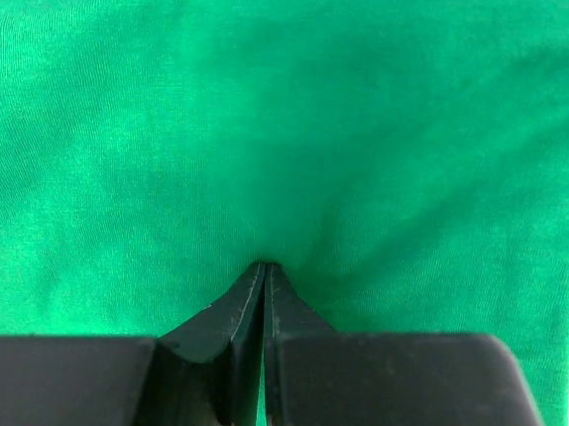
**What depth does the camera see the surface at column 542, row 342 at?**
The depth is 13.3cm.

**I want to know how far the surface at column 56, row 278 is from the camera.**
Approximately 14.6cm.

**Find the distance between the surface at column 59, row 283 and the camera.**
It's 14.6cm away.

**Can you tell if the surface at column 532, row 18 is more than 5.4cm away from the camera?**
yes

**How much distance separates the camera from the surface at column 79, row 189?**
Looks like 14.3cm.

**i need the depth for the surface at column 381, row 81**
Roughly 13.5cm.

